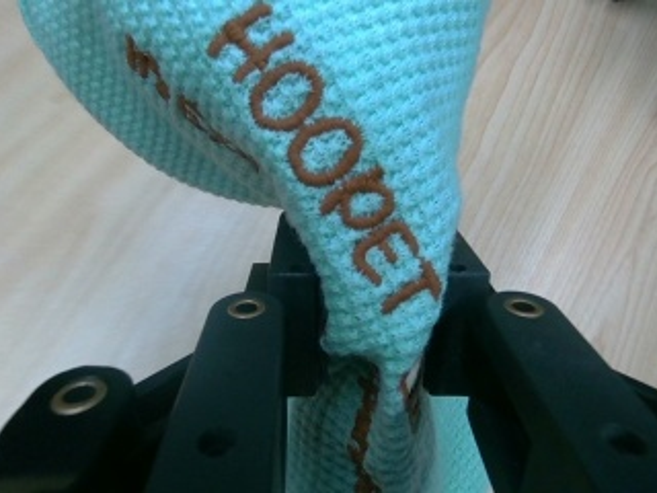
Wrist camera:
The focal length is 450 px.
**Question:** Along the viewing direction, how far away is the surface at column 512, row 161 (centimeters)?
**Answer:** Its depth is about 24.2 centimeters.

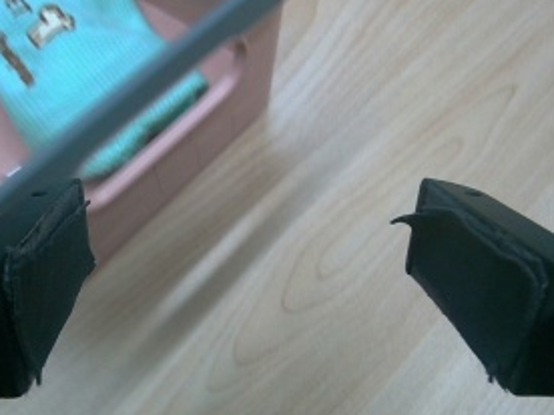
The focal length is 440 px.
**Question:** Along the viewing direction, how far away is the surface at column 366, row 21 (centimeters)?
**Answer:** Its depth is about 27.3 centimeters.

